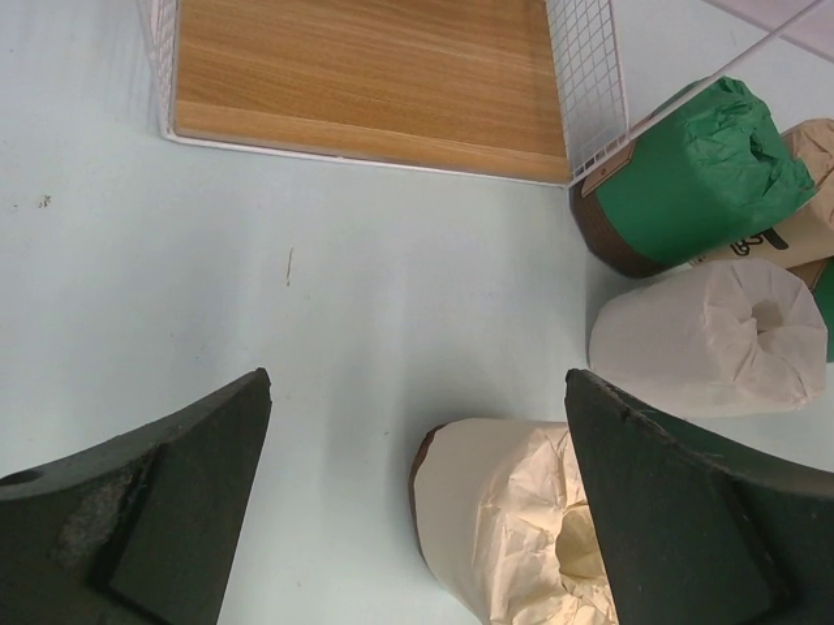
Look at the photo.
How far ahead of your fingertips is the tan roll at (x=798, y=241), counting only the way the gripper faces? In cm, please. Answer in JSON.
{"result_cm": 20.3}
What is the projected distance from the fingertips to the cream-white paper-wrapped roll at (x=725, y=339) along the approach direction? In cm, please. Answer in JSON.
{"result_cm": 9.8}
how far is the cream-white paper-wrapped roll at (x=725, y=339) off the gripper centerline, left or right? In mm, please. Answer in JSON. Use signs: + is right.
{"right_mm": 183}
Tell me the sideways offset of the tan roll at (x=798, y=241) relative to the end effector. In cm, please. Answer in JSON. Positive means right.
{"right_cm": 28.7}
